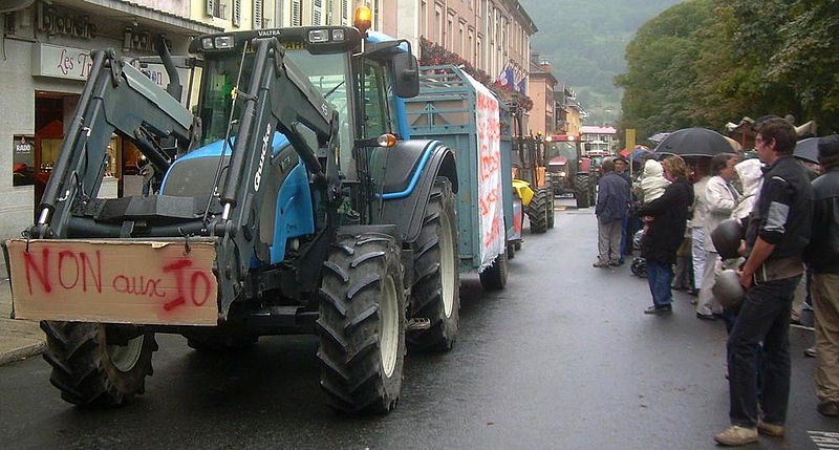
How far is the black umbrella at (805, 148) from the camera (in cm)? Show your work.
Edges: (793, 152), (818, 152)
Actual size ≈ 23.7 cm
Apparent size = 818 − 793 = 25 px
Focal length ≈ 910 px
Depth = focal length × actual size / apparent size = 910 × 23.7 / 25 = 862.7 cm
